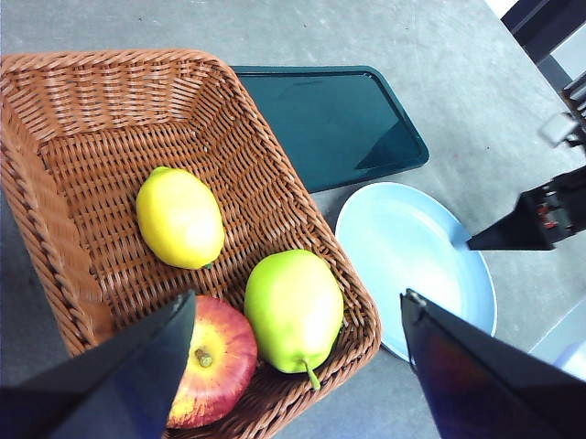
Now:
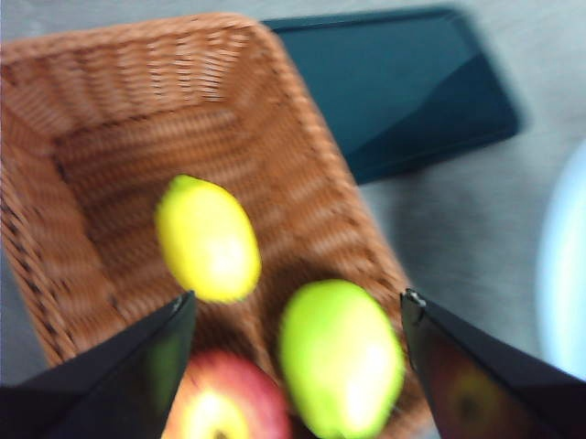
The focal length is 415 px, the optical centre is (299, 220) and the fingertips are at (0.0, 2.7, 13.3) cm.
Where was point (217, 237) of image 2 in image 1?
[192, 209]
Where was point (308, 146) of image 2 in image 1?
[258, 151]
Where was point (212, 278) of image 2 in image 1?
[189, 244]
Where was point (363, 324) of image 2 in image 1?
[317, 276]
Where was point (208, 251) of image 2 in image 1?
[185, 220]
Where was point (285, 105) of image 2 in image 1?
[239, 120]
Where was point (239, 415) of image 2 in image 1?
[216, 336]
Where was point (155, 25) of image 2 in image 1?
[138, 53]
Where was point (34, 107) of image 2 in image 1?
[29, 111]
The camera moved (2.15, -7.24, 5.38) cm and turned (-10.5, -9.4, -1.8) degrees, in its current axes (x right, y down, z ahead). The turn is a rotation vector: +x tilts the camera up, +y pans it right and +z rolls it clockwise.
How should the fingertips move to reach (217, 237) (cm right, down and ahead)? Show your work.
Match in image 1: (192, 209)
Lens distortion: small
With the camera's turn undone = (192, 209) rotated by (10.5, 9.4, 1.8) degrees = (262, 131)
Disparity in y = 131 - 237 = -106 px
Pixels from centre = 131 - 220 = -89 px
Depth = (focal length * move down - pixels from centre * move ahead) / disparity = (415 * (-7.24) - (-89) * 5.38) / (-106) = (-3004.6 - (-478.82)) / (-106) = -2525.78 / (-106) = 23.8 cm
Right of the camera = (x - centre x) * depth / focal length = (217 - 299) * 23.8 / 415 = -4.7 cm
Down from the camera = (y - centre y) * depth / focal length = (237 - 220) * 23.8 / 415 = 1.0 cm
Offset = (right, down, depth) - fingertips = (-4.7, 1.0, 23.8) - (0.0, 2.7, 13.3) = (-4.7, -1.7, 10.5) cm
Between the fingers? no
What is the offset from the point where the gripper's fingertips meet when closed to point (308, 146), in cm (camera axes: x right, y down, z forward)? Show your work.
Match in image 1: (258, 151)
Lens distortion: small
With the camera's turn undone = (258, 151) rotated by (10.5, 9.4, 1.8) degrees = (330, 69)
Disparity in y = 69 - 146 = -77 px
Pixels from centre = 69 - 220 = -151 px
Depth = (focal length * move down - pixels from centre * move ahead) / disparity = (415 * (-7.24) - (-151) * 5.38) / (-77) = (-3004.6 - (-812.38)) / (-77) = -2192.22 / (-77) = 28.5 cm
Right of the camera = (x - centre x) * depth / focal length = (308 - 299) * 28.5 / 415 = 0.6 cm
Down from the camera = (y - centre y) * depth / focal length = (146 - 220) * 28.5 / 415 = -5.1 cm
Offset = (right, down, depth) - fingertips = (0.6, -5.1, 28.5) - (0.0, 2.7, 13.3) = (0.6, -7.8, 15.2) cm
Between the fingers? no
